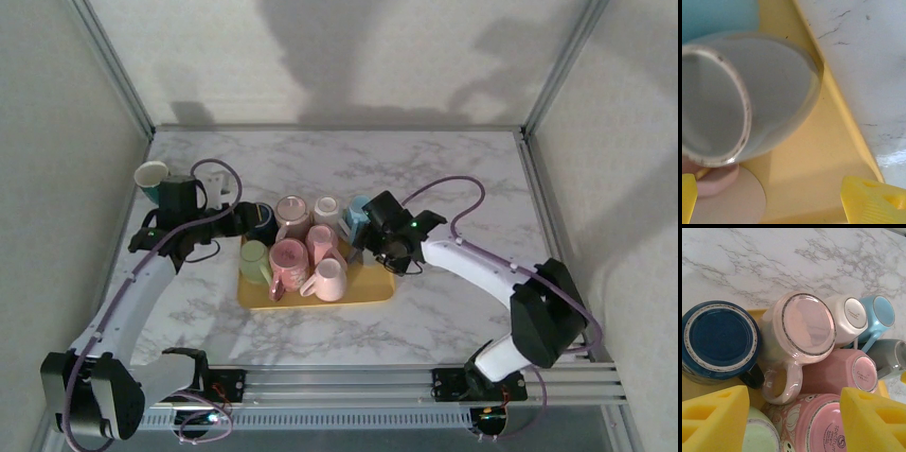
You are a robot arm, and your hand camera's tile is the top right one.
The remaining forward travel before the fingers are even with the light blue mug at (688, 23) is 4.1 cm.
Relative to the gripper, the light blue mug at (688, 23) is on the left.
